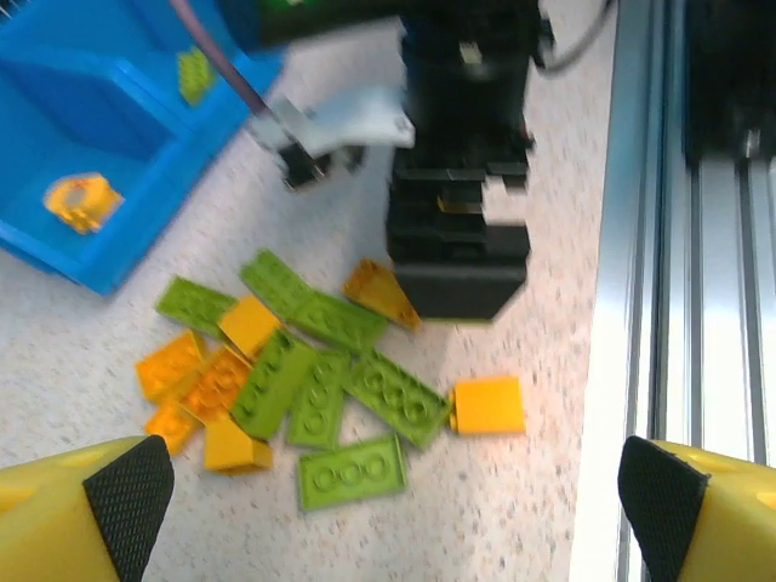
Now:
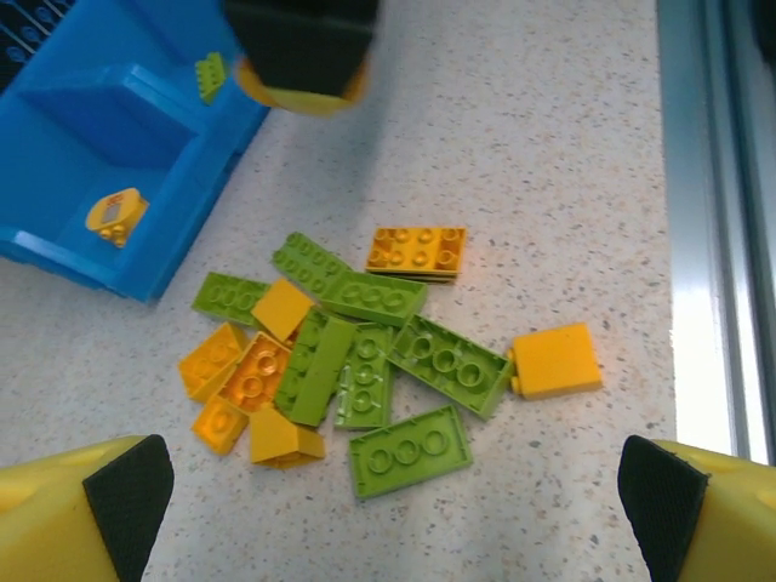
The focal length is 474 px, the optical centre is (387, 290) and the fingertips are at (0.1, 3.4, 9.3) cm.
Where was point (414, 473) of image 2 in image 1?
[355, 492]
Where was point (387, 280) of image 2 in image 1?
[349, 310]
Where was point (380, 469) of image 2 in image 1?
[324, 486]
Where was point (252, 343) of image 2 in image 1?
[215, 355]
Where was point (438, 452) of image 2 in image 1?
[378, 476]
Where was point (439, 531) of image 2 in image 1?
[371, 546]
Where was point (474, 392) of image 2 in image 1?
[416, 426]
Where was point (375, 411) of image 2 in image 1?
[325, 432]
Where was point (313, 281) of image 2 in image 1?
[279, 302]
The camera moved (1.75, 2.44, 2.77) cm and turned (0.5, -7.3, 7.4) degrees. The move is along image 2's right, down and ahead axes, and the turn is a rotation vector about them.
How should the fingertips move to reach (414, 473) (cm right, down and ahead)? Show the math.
Match in image 1: (355, 492)
Lens distortion: small
With the camera's turn undone = (355, 492) rotated by (-0.5, 7.3, -7.4) degrees = (442, 496)
Parallax in x = 442 - 414 = 28 px
Pixels from centre = 442 - 387 = 55 px
Depth = (focal length · move right - pixels from centre · move ahead) / parallax = (474 · 1.75 - 55 · 2.77) / 28 = (829.5 - 152.35) / 28 = 677.15 / 28 = 24.2 cm
Right of the camera = (x - centre x) · depth / focal length = (414 - 387) · 24.2 / 474 = 1.4 cm
Down from the camera = (y - centre y) · depth / focal length = (473 - 290) · 24.2 / 474 = 9.3 cm
Offset = (right, down, depth) - fingertips = (1.4, 9.3, 24.2) - (0.1, 3.4, 9.3) = (1.3, 5.9, 14.9) cm
Is that point where the fingertips would close? no
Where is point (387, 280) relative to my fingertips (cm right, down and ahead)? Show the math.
Match in image 1: (349, 310)
Lens distortion: small
With the camera's turn undone = (349, 310) rotated by (-0.5, 7.3, -7.4) degrees = (412, 315)
Parallax in y = 315 - 280 = 35 px
Pixels from centre = 315 - 290 = 25 px
Depth = (focal length · move down - pixels from centre · move ahead) / parallax = (474 · 2.44 - 25 · 2.77) / 35 = (1156.56 - 69.25) / 35 = 1087.31 / 35 = 31.1 cm
Right of the camera = (x - centre x) · depth / focal length = (387 - 387) · 31.1 / 474 = 0.0 cm
Down from the camera = (y - centre y) · depth / focal length = (280 - 290) · 31.1 / 474 = -0.7 cm
Offset = (right, down, depth) - fingertips = (0.0, -0.7, 31.1) - (0.1, 3.4, 9.3) = (-0.1, -4.1, 21.8) cm
Is that point where the fingertips would close? no
